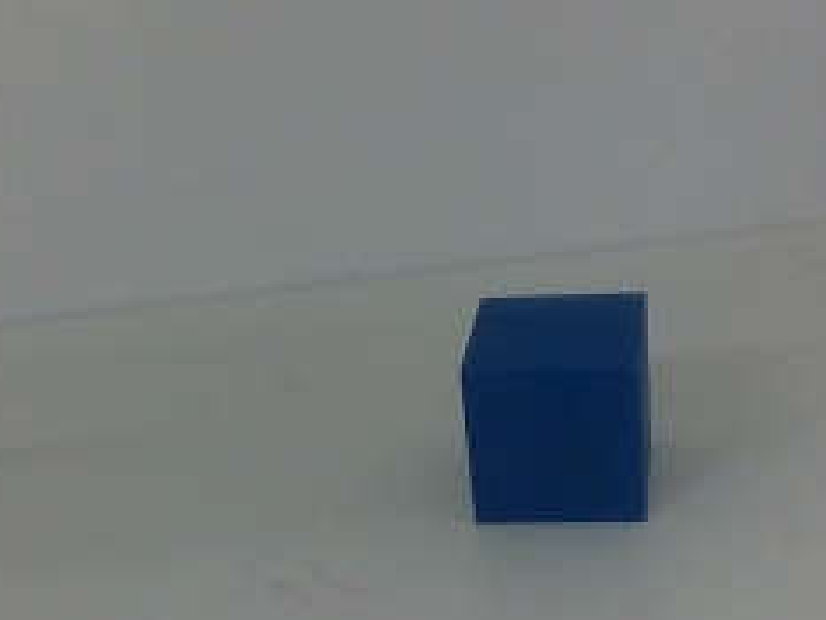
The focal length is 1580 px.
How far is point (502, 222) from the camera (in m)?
0.632
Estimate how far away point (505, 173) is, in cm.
62.2
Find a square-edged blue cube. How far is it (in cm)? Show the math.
Location: (558, 348)
Opposite edges: (556, 295), (556, 520)
Size in the image = 520 - 295 = 225 px
Real size ~ 6.6 cm
Distance from the camera = focal length * real size / size in the image = 1580 * 6.6 / 225 = 46.3 cm
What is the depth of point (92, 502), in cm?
49.9
